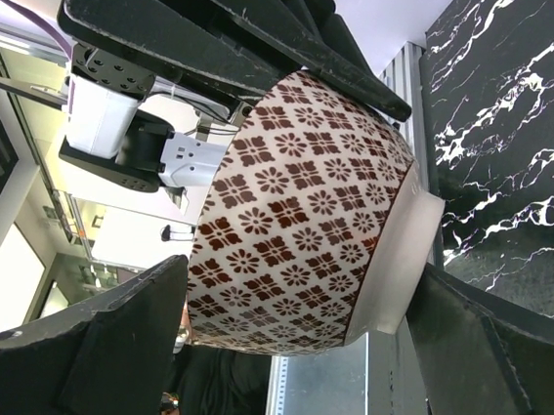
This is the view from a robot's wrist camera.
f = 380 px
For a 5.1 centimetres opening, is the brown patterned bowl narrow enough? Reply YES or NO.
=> NO
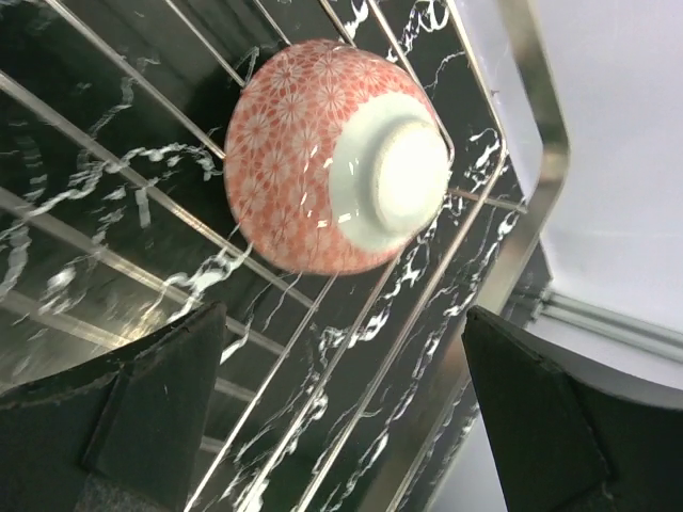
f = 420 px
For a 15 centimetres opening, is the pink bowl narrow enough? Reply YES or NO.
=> YES
